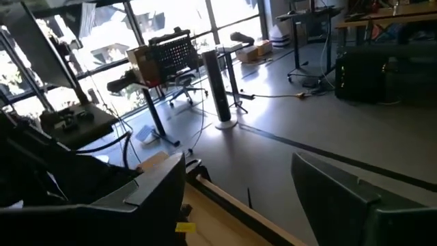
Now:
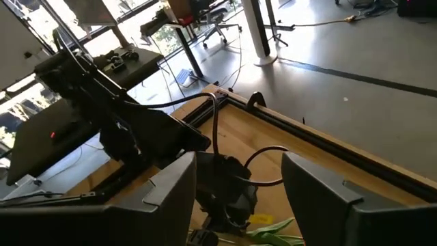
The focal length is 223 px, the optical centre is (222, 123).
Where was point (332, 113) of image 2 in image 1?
[283, 180]
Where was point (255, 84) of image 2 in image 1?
[215, 146]
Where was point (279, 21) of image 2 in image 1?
[241, 90]
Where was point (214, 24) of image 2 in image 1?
[181, 87]
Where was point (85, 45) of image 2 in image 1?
[46, 93]
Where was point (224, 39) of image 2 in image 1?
[190, 101]
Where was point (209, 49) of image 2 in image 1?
[176, 108]
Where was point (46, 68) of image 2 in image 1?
moved
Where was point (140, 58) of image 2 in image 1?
[95, 119]
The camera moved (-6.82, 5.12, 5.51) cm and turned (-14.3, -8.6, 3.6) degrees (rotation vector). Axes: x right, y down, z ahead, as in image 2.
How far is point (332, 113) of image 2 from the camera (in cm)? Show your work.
In image 1: (283, 180)
Lens distortion: small
With the camera's turn undone = (283, 180) rotated by (14.3, 8.6, -3.6) degrees = (320, 120)
Disparity in x = 320 - 332 = -12 px
Pixels from centre = 320 - 222 = 98 px
Depth = (focal length * move right - pixels from centre * move ahead) / disparity = (223 * (-6.82) - 98 * 5.51) / (-12) = (-1520.86 - 539.98) / (-12) = -2060.84 / (-12) = 171.7 cm
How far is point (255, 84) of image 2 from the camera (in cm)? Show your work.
In image 1: (215, 146)
Lens distortion: small
With the camera's turn undone = (215, 146) rotated by (14.3, 8.6, -3.6) degrees = (249, 89)
Disparity in x = 249 - 255 = -6 px, too small to triangulate
Estimated depth: about 238.2 cm
